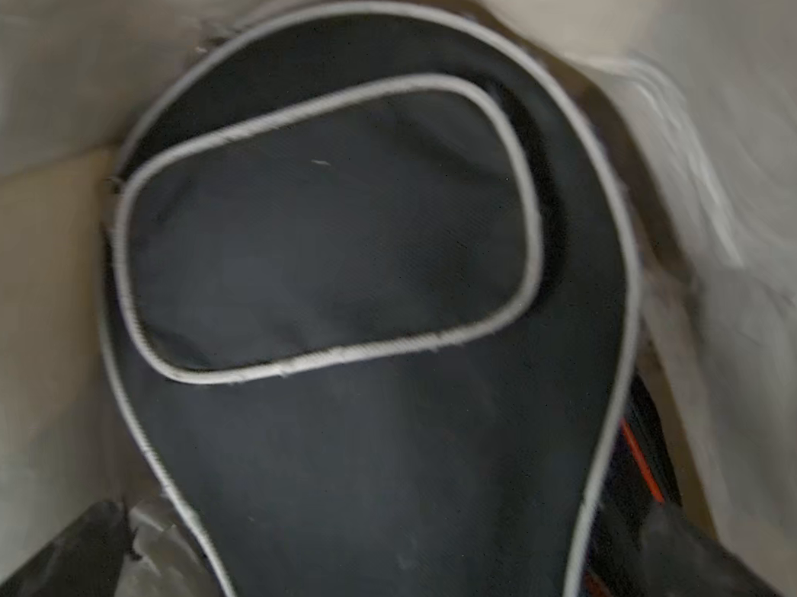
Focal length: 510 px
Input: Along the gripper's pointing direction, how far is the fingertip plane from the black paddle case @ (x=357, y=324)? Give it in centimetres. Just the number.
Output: 7.9
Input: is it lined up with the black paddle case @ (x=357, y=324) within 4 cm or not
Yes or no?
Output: Yes
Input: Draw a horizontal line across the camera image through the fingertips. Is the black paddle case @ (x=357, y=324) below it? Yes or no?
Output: No
